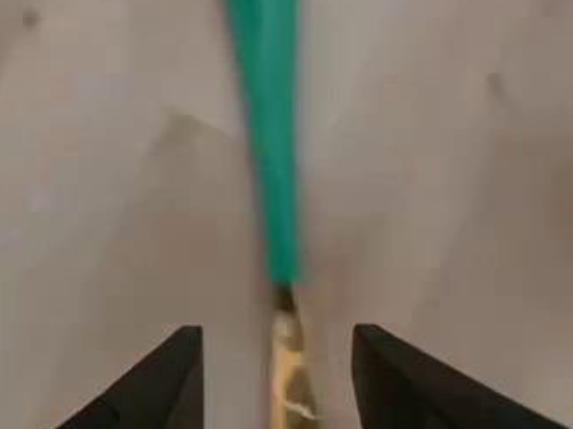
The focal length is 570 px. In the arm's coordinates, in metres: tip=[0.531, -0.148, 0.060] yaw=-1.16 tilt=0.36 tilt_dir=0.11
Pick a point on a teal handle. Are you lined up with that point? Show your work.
Teal handle: pixel (263, 75)
Where the gripper would land: (233, 309)
Gap right in the image ≈ 0.007 m
Gap up in the image ≈ 0.069 m
Image right, in the arm's axes = (cos(yaw), sin(yaw)) = (cos(-1.16), sin(-1.16)) = (0.399, -0.917)
Image up, in the arm's axes = (-sin(yaw), cos(yaw)) = (0.917, 0.399)
Move = gap right · image right + gap up · image up = 0.007 · (0.399, -0.917) + 0.069 · (0.917, 0.399) = (0.066, 0.021) m
Target = tip + move = (0.531, -0.148) + (0.066, 0.021) = (0.597, -0.127) m
Length of the move = √(0.066² + 0.021²) = 0.069 m
Lined up (within 0.02 m)? 0.069 ≥ 0.02, so no
